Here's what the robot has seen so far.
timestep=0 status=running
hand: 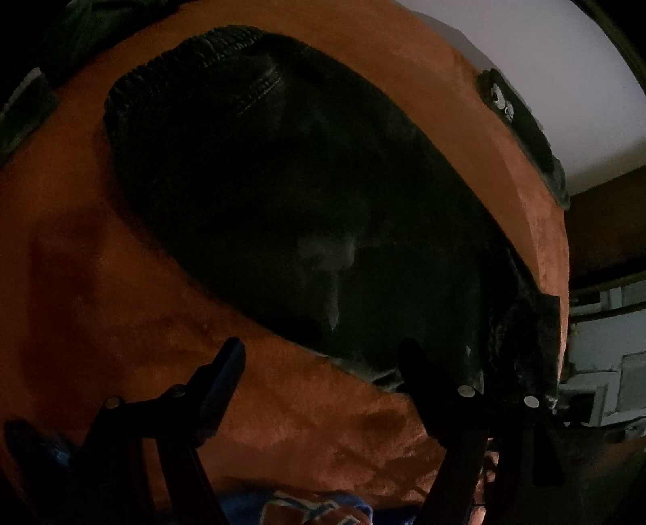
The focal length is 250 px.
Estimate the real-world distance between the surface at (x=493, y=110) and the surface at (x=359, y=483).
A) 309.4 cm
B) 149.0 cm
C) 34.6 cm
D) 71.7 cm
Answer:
D
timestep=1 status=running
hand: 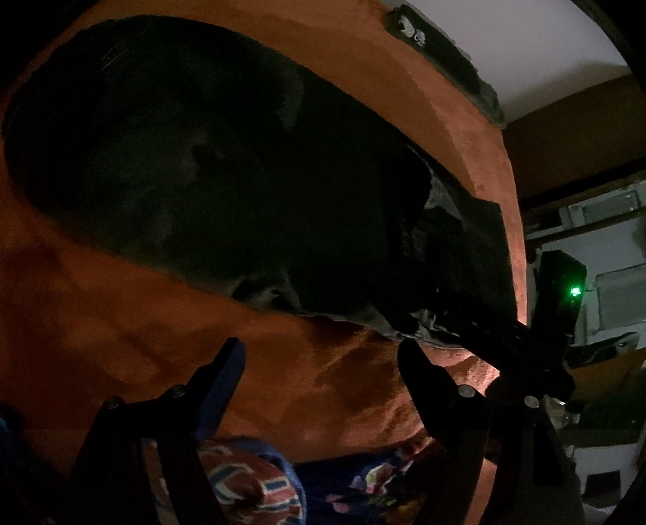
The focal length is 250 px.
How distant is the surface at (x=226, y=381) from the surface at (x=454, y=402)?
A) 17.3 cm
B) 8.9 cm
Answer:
B
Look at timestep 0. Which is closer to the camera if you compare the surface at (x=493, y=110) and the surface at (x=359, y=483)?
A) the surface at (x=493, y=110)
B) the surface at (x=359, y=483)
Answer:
B
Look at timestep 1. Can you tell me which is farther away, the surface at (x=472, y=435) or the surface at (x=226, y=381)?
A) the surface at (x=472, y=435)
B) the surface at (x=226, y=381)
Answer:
B
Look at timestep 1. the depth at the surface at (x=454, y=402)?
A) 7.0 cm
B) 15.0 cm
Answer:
A
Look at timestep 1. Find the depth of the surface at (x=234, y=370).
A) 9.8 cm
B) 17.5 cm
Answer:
A
